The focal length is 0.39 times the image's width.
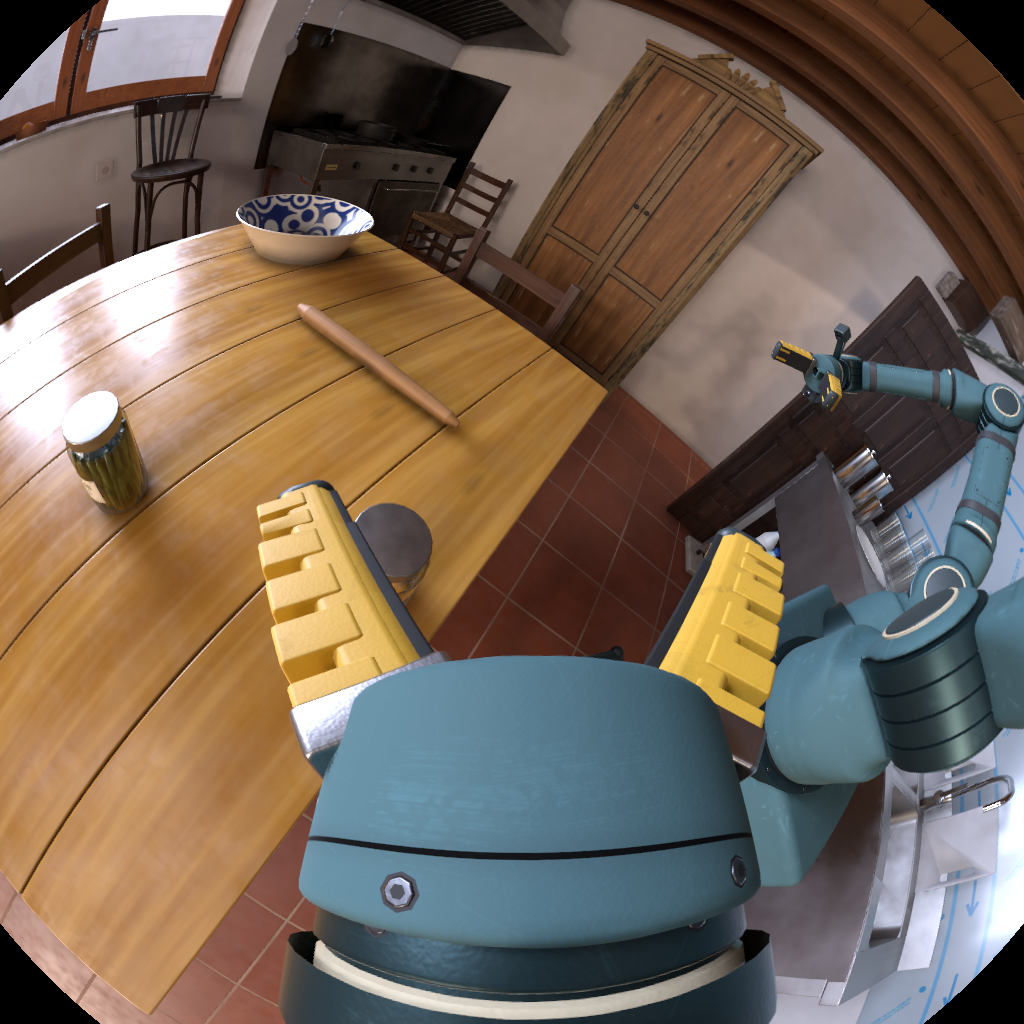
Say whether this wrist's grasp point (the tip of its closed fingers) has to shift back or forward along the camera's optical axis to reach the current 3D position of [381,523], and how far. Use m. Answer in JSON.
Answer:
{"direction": "forward", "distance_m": 0.185}

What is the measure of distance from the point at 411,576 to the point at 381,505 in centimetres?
6.4

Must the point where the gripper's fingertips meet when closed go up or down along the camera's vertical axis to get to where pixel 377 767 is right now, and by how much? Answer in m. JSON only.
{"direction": "down", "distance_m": 0.018}

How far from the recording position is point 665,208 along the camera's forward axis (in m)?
1.522

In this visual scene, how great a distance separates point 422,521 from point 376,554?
51 mm

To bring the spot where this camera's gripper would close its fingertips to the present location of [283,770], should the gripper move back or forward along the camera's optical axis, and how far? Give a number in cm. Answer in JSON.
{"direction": "forward", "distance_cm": 13.3}

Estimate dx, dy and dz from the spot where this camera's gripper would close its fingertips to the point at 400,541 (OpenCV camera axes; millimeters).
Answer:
(-93, 13, 185)

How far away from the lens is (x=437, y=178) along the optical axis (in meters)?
2.059

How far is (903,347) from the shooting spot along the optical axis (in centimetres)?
100.6

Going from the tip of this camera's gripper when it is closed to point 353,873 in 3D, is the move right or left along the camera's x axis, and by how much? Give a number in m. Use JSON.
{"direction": "left", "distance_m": 0.021}

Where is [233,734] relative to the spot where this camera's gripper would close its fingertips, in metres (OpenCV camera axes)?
(-0.246, 0.183, 0.127)

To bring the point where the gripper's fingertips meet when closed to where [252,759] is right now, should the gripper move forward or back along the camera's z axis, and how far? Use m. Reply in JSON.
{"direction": "forward", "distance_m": 0.124}

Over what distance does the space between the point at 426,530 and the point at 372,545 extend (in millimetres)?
48

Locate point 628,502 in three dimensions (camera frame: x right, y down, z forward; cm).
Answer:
(61.4, -5.0, 202.6)

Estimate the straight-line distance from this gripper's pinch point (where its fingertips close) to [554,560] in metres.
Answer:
1.485

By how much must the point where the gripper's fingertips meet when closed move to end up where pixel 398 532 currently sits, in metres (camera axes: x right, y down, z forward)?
(-0.095, 0.006, 0.188)

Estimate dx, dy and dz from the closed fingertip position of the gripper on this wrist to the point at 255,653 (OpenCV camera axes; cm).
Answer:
(-24.0, 11.9, 17.7)

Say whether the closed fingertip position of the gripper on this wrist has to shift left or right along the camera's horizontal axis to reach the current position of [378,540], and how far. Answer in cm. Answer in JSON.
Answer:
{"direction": "left", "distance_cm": 10.8}

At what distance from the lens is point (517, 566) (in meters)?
1.484

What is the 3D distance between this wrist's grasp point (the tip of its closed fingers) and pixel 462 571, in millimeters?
340
